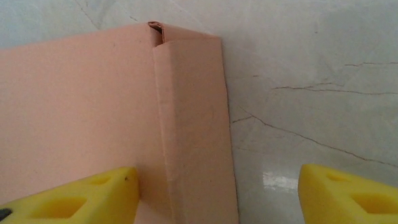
Relative to the claw's center line in the wrist camera, how far up or down is the box at (x=75, y=111) (millimeters)? No need to be exact. Number only. Positive means down.
-15
hmm, the box at (x=75, y=111)... left of my hand or right?
left
What's the approach distance from the fingertips to the box at (x=75, y=111) (millimeters)? No need to be exact. Number only.
18
